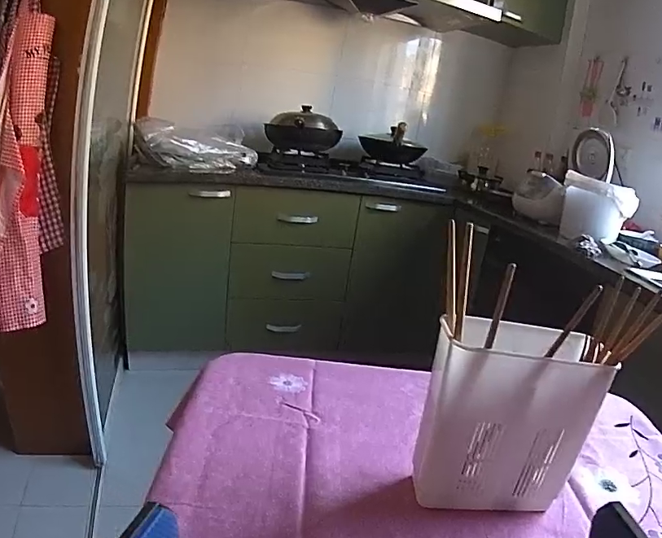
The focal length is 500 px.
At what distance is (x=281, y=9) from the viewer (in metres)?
2.092

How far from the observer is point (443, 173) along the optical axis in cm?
232.6

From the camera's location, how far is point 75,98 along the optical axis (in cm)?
104.7

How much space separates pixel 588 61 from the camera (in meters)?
1.946

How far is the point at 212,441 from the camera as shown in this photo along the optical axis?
0.443 m

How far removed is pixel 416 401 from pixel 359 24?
211.7 centimetres

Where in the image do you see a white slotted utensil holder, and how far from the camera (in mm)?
[507,418], 352 mm

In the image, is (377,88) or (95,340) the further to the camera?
(377,88)

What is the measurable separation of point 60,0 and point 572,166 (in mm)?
1842

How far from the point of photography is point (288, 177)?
5.995ft

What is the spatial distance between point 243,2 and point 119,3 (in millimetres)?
927

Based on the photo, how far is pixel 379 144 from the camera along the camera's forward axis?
206.6cm

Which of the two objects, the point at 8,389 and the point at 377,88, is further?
the point at 377,88

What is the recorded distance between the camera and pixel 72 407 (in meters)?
1.275

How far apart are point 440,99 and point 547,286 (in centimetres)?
136.4

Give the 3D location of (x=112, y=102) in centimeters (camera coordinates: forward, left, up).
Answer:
(144.3, 69.7, 55.6)

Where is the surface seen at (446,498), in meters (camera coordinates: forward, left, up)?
(0.380, -0.096, -0.191)

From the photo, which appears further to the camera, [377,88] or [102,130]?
[377,88]
